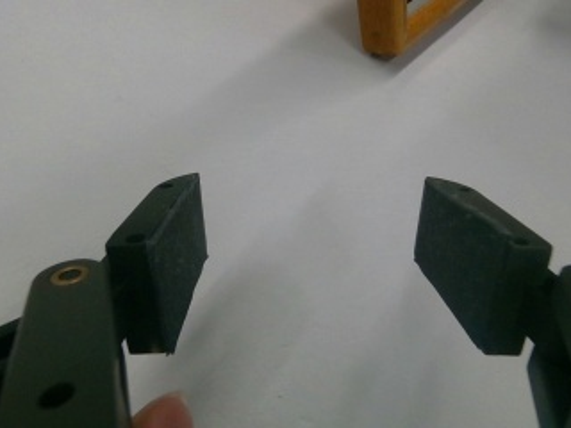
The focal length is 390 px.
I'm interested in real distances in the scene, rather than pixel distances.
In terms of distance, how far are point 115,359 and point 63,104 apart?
0.146 m

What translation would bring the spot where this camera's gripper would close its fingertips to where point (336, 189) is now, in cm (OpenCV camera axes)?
(1.6, -0.5, 4.9)

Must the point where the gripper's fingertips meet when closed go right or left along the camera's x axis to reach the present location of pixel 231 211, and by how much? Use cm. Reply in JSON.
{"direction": "left", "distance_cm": 2.5}

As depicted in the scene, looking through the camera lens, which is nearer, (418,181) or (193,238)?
(193,238)

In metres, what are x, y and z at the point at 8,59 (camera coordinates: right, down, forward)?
(-0.125, -0.069, 0.173)

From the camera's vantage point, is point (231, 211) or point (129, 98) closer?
point (231, 211)

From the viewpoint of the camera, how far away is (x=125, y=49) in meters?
0.185

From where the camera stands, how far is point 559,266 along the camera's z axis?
0.150m

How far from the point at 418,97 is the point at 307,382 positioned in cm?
14.5

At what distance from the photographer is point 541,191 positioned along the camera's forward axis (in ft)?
0.555

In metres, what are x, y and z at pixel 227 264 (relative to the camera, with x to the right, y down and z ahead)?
(-0.020, 0.018, 0.135)

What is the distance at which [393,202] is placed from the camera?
157 millimetres

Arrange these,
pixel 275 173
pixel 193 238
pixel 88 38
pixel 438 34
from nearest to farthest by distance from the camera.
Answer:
pixel 193 238 < pixel 275 173 < pixel 88 38 < pixel 438 34

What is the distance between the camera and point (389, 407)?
117 mm

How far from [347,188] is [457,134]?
67 millimetres

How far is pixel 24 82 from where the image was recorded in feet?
0.546

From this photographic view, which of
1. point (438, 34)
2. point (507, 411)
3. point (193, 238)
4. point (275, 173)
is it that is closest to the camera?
point (193, 238)

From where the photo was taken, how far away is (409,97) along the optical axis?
191 mm

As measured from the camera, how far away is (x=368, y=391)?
0.388 feet

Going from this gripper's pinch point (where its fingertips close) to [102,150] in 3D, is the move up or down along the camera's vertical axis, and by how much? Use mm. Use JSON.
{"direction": "up", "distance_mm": 21}

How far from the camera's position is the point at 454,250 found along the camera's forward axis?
9.2cm

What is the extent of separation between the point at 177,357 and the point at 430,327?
8.4cm

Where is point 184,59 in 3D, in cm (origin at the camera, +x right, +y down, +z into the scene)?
(-4.9, -7.5, 18.7)

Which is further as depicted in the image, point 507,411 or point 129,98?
point 129,98

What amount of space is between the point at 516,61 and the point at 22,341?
0.255 meters

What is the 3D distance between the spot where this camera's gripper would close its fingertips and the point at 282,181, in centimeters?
4.9
